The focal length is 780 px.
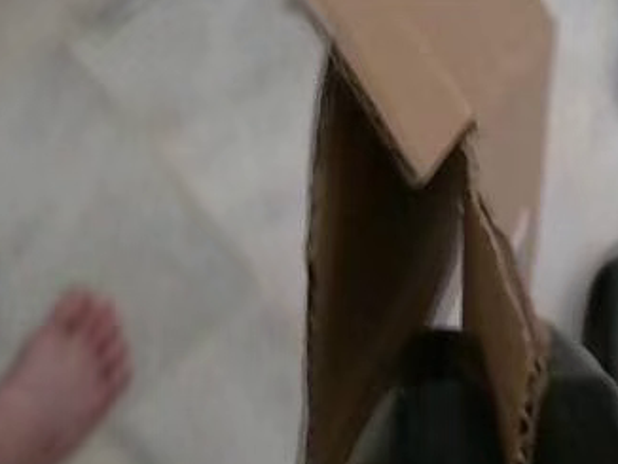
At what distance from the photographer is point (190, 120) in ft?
2.493

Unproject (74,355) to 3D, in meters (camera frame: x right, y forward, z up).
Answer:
(-0.210, 0.734, -0.113)

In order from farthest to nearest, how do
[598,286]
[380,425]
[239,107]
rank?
1. [239,107]
2. [598,286]
3. [380,425]

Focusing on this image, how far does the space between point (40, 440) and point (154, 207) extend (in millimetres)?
239

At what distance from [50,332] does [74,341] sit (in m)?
0.027

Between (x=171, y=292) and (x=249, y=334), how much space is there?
8.5 cm

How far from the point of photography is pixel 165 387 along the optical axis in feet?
2.413

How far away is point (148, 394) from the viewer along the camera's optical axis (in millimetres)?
740

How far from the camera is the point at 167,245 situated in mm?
749

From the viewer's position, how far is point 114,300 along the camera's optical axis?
0.757 m

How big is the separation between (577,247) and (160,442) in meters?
0.420

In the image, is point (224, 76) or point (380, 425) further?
point (224, 76)

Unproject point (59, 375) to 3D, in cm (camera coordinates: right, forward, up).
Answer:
(-22.3, 73.1, -13.2)

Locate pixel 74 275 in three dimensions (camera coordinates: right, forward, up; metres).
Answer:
(-0.219, 0.773, -0.043)

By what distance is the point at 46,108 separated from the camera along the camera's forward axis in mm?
823

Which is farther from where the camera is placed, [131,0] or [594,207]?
[131,0]

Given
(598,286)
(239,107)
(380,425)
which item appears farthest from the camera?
(239,107)

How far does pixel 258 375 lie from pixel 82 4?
41.9cm

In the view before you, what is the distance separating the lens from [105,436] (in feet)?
2.480

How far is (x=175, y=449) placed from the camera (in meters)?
0.729

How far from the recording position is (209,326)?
0.728m

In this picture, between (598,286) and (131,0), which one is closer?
(598,286)

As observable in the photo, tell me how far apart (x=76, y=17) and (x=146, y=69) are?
10.8cm
